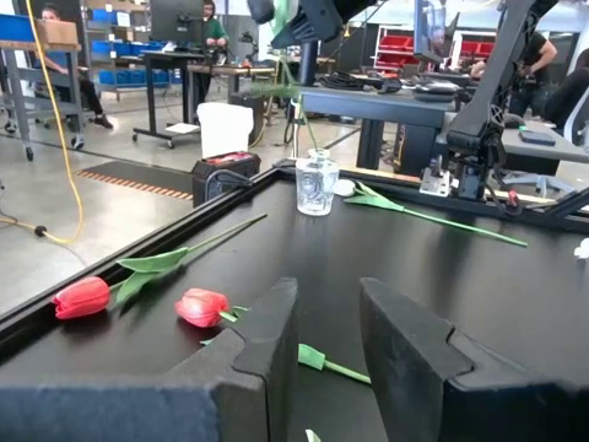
> How far away does the surface at (107, 237) sit from the point where this was shot? Reply in plain English.
From the lens, the surface at (107, 237) is about 89.9 in away.
> Report the depth value at the surface at (341, 177). Reply in plain English.
The distance from the camera to the surface at (341, 177) is 31.8 in.
> Is the surface at (195, 182) more remote from the camera than the surface at (281, 205)?
yep
> What's the depth to the surface at (23, 70)? Reply in plain English.
The estimated depth of the surface at (23, 70) from the camera is 141.3 in.
> What's the distance between the surface at (281, 205) and the surface at (341, 177)? Reply in plain English.
The real-world distance between the surface at (281, 205) and the surface at (341, 177) is approximately 7.6 in.
> How far does the camera sit from the surface at (74, 294)? Reply in plain English.
The range from the camera to the surface at (74, 294) is 13.7 in.
> Guess how far the surface at (355, 84) is from the lens. Reply in plain English.
The distance between the lens and the surface at (355, 84) is 46.3 in.
> How far apart are the surface at (355, 84) and the surface at (74, 294) in real space, point to point? Reply in plain English.
The straight-line distance between the surface at (355, 84) and the surface at (74, 294) is 40.3 in.
